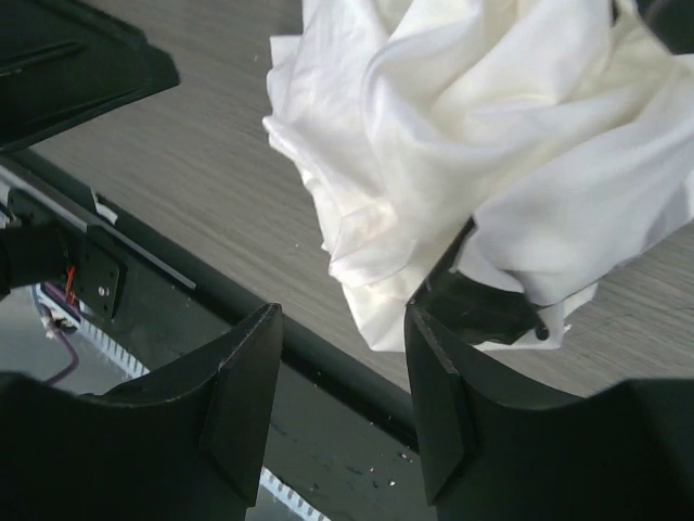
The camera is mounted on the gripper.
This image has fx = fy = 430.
Work out how far the spot at pixel (x=338, y=348) is from the camera's viewpoint. A rough figure will do.
33 cm
Work out how far the spot at pixel (x=626, y=481) is from the camera's viewpoint. A rough figure will do.
4 cm
Work out how far the spot at pixel (x=407, y=76) is from the camera's viewpoint. A rough figure will do.
17 cm
